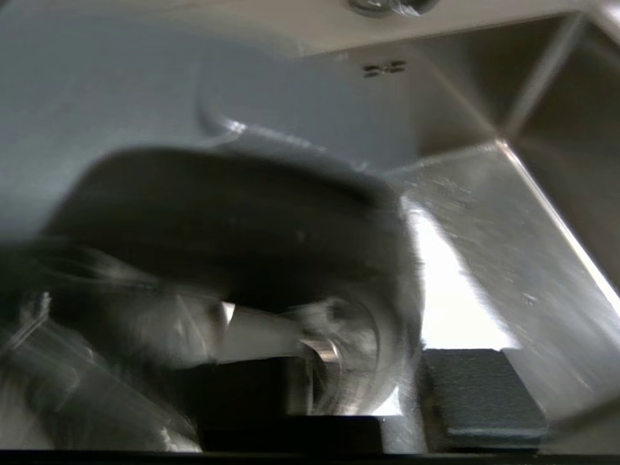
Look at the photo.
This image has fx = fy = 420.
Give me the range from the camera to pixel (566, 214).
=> 535 mm.
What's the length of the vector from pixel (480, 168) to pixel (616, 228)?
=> 180 mm.
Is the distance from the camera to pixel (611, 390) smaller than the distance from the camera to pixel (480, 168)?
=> Yep.
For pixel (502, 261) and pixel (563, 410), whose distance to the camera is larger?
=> Pixel (502, 261).
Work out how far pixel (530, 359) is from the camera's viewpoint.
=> 484 mm.
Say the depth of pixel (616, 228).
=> 478 mm.
